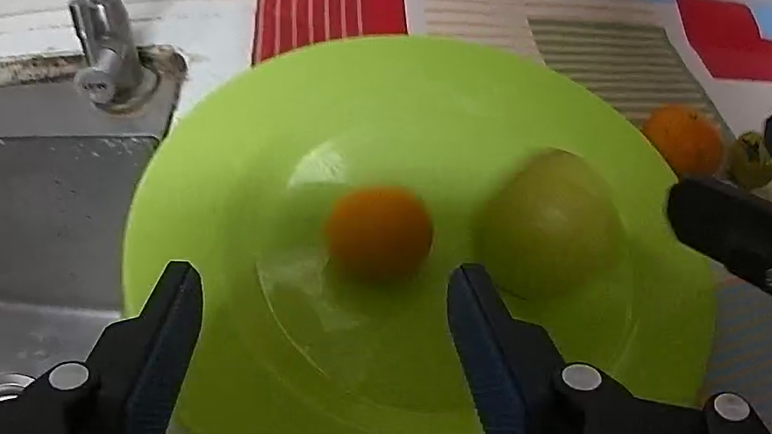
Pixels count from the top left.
How far from the camera would you say the green apple located at x=547, y=231 is (mm)? Digits only. -> 165
the small orange mandarin located at x=376, y=231 how wide
In mm, please. Digits only. -> 37
I'd like the distance from the camera to the small orange mandarin located at x=376, y=231. In mm, please. Digits only. -> 172
What distance separates the round lime-green plate located at x=323, y=389 from the camera (mm)? Digits only. -> 151
